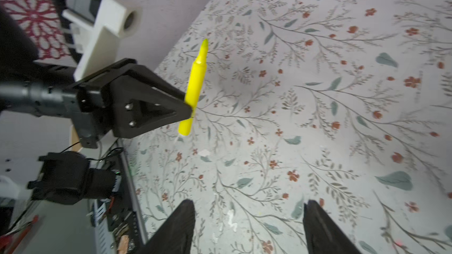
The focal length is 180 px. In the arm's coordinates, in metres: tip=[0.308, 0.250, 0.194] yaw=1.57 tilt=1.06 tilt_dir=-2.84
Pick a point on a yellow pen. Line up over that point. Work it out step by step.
Yellow pen: at (199, 67)
Going straight down, the gripper lands at: (314, 217)
Offset right in the picture: about -0.059 m
Offset up in the picture: about 0.120 m
Picture right, in the arm's axes = (cos(yaw), sin(yaw)) = (cos(1.57), sin(1.57)) = (0.001, 1.000)
Picture up, in the arm's axes = (-sin(yaw), cos(yaw)) = (-1.000, 0.001)
Move = offset right * picture right + offset up * picture up = -0.059 * (0.001, 1.000) + 0.120 * (-1.000, 0.001) = (-0.120, -0.059) m
New position = tip + move = (0.308, 0.250) + (-0.120, -0.059) = (0.188, 0.191) m
Distance to move = sqrt((-0.120)^2 + (-0.059)^2) = 0.134 m
Lined up before the move (within 0.02 m)? 0.134 >= 0.02, so no
